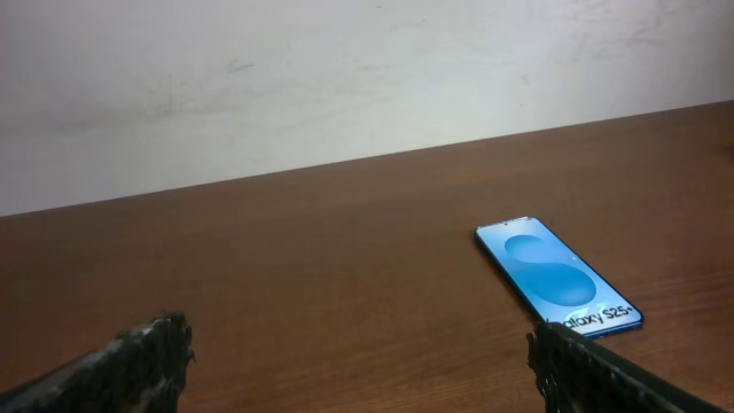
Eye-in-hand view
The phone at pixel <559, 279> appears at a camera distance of 33.5 cm.
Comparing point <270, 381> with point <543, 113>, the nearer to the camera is point <270, 381>.
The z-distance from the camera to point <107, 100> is 52.8 cm.
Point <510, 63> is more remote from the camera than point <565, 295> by 28.7 cm.
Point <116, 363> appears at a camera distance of 7.0 cm.
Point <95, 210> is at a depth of 56.6 cm.
